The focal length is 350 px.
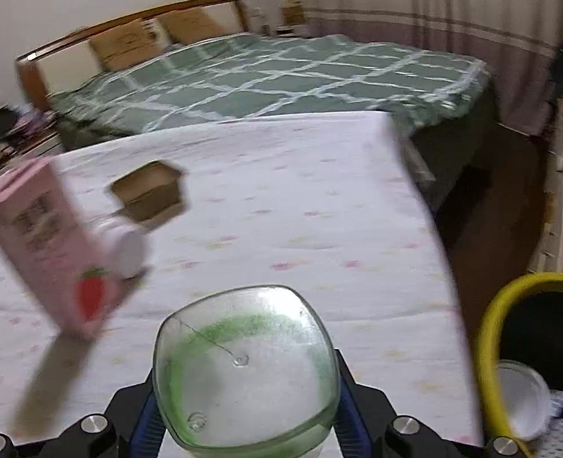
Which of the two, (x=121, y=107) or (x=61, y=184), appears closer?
(x=61, y=184)

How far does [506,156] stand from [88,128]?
2539 mm

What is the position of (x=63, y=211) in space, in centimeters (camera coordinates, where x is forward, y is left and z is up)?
(18.7, 13.4, 1.5)

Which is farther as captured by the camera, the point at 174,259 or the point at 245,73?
the point at 245,73

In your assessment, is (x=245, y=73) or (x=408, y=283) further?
(x=245, y=73)

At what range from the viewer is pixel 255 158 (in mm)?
393

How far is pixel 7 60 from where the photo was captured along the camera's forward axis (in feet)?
5.179

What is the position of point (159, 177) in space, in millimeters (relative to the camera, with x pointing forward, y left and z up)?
(337, 121, 54)

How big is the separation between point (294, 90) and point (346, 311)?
1.169 metres

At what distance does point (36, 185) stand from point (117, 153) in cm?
29.9

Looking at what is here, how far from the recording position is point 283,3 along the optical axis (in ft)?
10.233

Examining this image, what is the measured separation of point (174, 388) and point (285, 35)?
360.8 centimetres

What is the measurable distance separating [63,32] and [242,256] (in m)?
2.546

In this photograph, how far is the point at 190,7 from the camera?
95.38 inches

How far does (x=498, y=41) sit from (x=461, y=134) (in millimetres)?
1630

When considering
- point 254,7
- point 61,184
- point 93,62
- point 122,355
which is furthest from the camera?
point 254,7

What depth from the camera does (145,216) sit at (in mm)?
324

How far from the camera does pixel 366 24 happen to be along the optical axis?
8.957 ft

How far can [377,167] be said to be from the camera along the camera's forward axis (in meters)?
0.346

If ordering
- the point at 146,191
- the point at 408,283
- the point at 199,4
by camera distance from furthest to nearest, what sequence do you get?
the point at 199,4, the point at 146,191, the point at 408,283

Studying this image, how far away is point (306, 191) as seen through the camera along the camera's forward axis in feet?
1.089

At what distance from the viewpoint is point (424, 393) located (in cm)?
16.7

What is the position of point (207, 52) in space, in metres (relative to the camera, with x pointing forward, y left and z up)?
(2.160, 0.474, 1.231)
